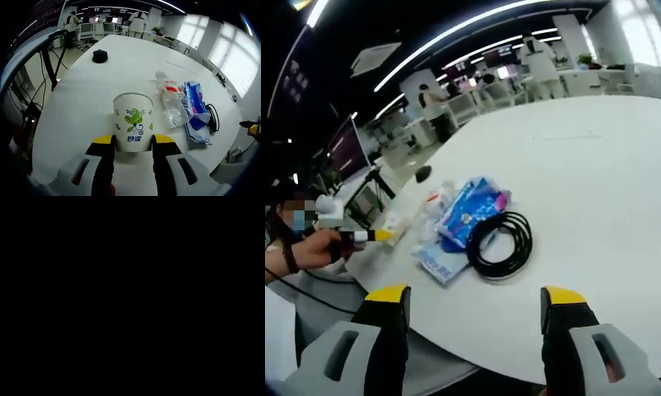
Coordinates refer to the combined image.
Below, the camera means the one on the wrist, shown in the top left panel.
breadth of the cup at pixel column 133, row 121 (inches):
2
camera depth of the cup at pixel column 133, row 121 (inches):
4
